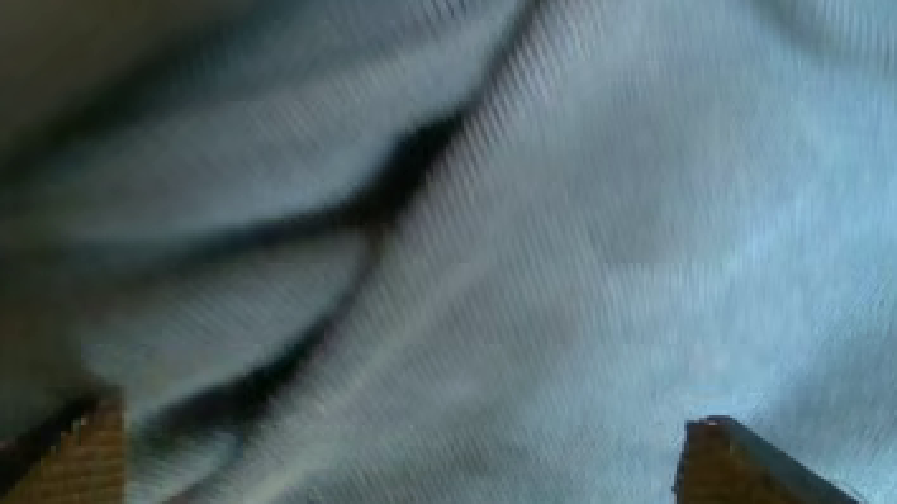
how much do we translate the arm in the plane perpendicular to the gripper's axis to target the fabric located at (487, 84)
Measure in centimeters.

1.3 right and 2.5 up

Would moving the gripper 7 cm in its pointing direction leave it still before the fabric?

no

